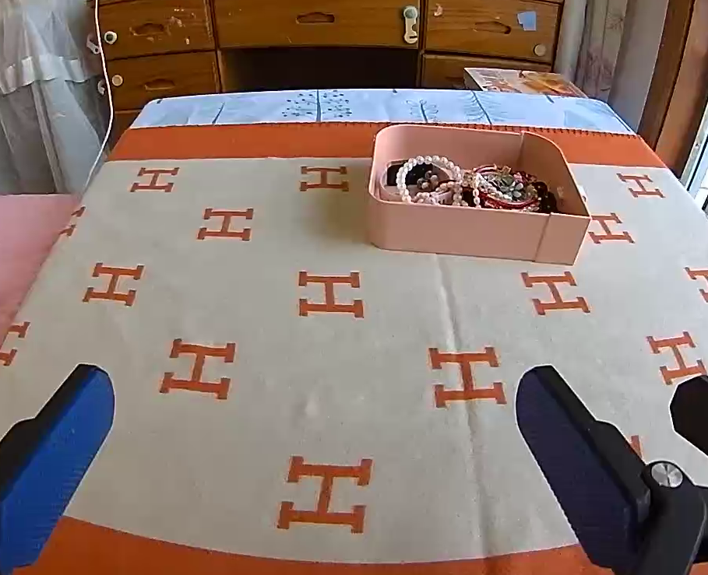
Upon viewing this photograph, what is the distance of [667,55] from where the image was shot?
0.75 m

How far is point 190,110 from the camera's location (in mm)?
562

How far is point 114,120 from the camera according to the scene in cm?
116.0

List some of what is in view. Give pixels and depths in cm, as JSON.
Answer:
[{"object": "pink open box", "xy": [468, 232], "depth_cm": 36.0}]

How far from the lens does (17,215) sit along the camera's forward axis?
616mm

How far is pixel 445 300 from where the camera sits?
0.34 m

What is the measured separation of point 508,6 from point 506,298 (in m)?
0.90

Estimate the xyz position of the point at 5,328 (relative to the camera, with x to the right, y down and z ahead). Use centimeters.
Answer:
(-41.6, 6.2, 46.5)

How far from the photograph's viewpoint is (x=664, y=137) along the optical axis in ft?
2.75

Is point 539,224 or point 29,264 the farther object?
point 29,264

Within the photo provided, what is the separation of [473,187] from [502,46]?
815mm

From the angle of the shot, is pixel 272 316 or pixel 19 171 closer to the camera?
pixel 272 316

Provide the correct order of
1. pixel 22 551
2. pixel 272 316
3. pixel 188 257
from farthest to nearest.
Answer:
pixel 188 257
pixel 272 316
pixel 22 551

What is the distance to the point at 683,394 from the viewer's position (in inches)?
4.52

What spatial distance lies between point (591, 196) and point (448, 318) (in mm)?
231

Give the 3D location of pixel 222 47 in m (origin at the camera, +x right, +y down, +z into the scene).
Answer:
(-0.314, -0.581, 1.026)

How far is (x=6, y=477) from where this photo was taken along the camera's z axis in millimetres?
63

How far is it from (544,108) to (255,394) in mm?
524
